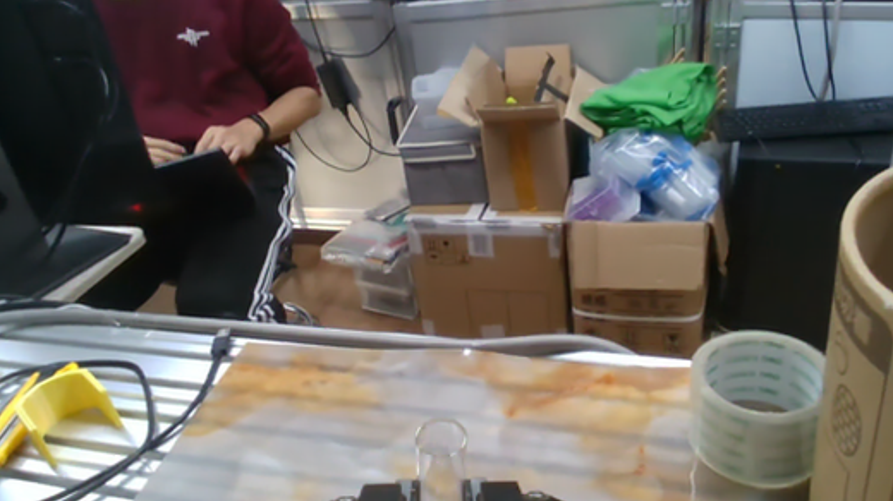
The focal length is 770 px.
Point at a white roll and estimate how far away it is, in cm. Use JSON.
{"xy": [756, 369], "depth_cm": 57.5}
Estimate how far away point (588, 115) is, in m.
1.695
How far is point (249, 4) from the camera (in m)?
1.617
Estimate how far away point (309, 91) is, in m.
1.770
